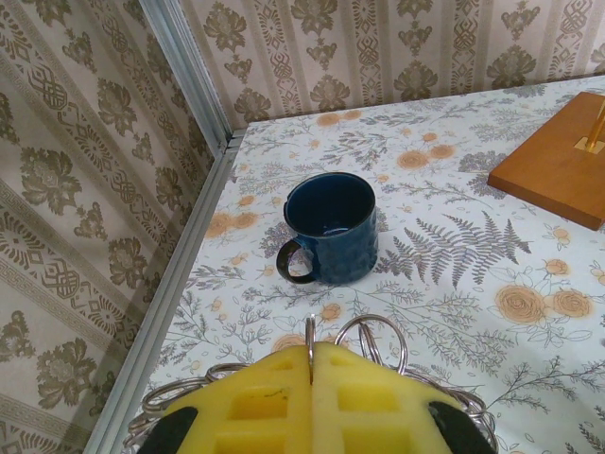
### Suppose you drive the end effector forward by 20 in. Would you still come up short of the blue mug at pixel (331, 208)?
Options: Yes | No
No

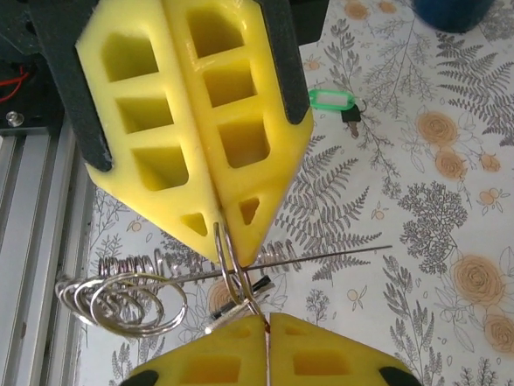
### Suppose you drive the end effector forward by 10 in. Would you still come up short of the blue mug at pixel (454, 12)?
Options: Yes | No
Yes

